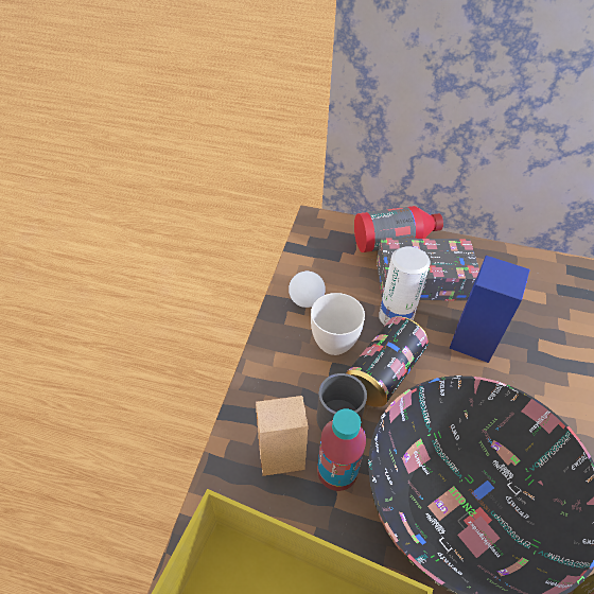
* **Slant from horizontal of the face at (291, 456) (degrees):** 90 degrees
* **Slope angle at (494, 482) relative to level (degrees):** 0 degrees
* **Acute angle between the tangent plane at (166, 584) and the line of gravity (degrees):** 1 degree
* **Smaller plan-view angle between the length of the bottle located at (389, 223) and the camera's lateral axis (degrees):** 13 degrees
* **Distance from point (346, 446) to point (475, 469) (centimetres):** 21 centimeters
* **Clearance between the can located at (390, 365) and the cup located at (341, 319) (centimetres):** 2 centimeters
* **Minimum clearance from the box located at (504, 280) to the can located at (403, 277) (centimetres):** 6 centimeters
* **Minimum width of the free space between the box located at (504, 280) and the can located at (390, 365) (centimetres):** 4 centimeters
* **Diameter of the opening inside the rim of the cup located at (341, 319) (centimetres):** 7 centimeters
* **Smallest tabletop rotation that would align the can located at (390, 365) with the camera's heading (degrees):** 36 degrees
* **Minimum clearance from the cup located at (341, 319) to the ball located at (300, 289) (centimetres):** 3 centimeters
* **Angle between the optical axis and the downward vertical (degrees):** 40 degrees
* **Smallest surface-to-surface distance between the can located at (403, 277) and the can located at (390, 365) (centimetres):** 1 centimeter
